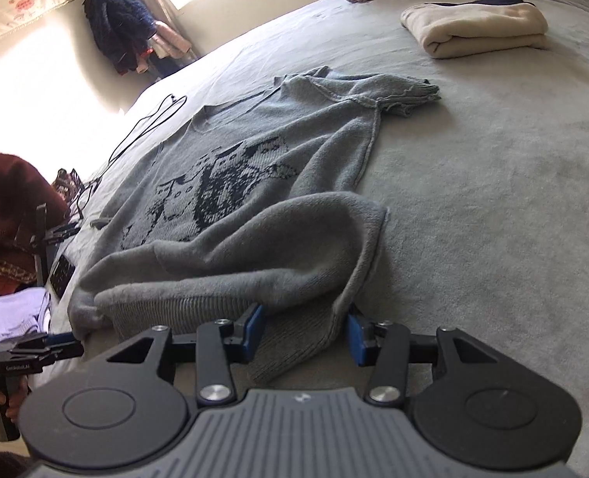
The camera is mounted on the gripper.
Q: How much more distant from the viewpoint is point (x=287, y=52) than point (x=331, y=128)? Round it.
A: Approx. 30 centimetres
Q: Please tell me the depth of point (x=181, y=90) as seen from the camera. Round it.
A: Approx. 93 centimetres
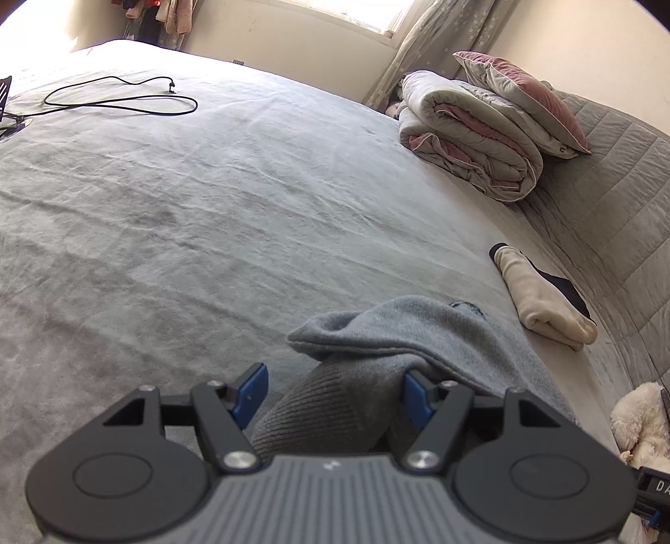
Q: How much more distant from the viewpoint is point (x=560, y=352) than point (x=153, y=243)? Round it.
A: Approx. 17 centimetres
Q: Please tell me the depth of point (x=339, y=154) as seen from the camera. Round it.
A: Approx. 59 centimetres
